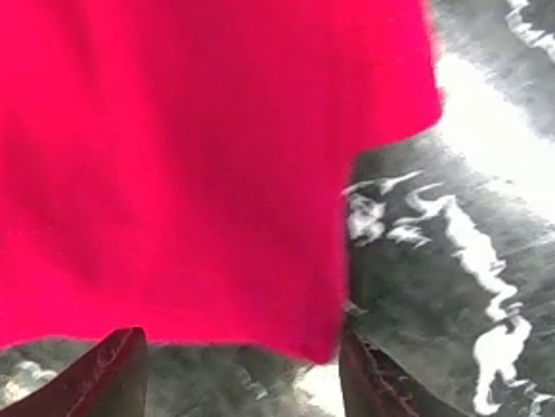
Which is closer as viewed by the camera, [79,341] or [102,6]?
[102,6]

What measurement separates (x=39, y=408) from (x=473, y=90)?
0.322 feet

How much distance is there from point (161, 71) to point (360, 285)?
2.34 inches

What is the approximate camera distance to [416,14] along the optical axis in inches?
5.60

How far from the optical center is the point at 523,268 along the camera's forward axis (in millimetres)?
155

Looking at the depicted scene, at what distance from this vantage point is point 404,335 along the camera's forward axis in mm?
160

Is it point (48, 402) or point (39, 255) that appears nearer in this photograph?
point (48, 402)

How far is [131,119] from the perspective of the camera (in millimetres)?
147

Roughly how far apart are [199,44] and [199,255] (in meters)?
0.042

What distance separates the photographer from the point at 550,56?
0.475 ft

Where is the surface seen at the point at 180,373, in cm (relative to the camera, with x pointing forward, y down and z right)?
(16.4, 3.7, -2.2)

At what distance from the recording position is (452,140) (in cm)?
14.9

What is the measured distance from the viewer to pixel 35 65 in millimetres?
145

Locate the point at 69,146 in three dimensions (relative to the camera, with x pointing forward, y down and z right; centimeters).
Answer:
(14.9, -1.2, -4.2)

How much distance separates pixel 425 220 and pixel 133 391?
0.221ft

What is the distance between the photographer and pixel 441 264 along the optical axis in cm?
15.5

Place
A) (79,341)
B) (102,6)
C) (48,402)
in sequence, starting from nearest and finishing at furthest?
(48,402) → (102,6) → (79,341)

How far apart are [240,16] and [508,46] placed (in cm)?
5.1

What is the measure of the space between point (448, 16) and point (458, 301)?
0.057 m

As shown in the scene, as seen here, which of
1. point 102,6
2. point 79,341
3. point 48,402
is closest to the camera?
point 48,402

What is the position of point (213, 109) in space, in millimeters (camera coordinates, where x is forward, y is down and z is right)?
(146, -19, -13)

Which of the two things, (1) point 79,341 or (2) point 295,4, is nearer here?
(2) point 295,4

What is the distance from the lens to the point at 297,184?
0.150 metres
